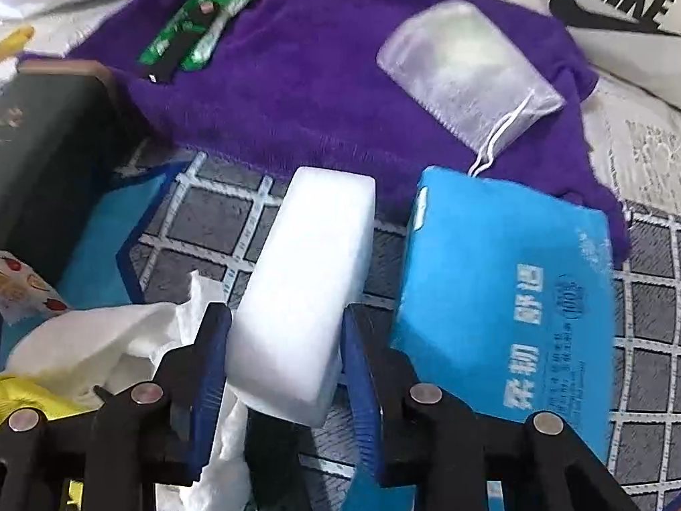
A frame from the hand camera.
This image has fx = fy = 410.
Suppose a robot must pull the blue tissue pack, not push it, so it lines up with the image centre. Which side of the blue tissue pack should the gripper hold, right or left?
=> Left.
Suppose the white foam block at pixel (x=283, y=355) is pushed on its right side, camera view. Does it slide toward the blue tissue pack?
=> No.
Which side of centre, right or left, is the only one the part of the yellow cloth at pixel (x=7, y=393) is absent from?
=> Right.
If the robot turns its camera a little to the left, does the yellow cloth at pixel (x=7, y=393) move toward the middle of the view?
=> Yes.
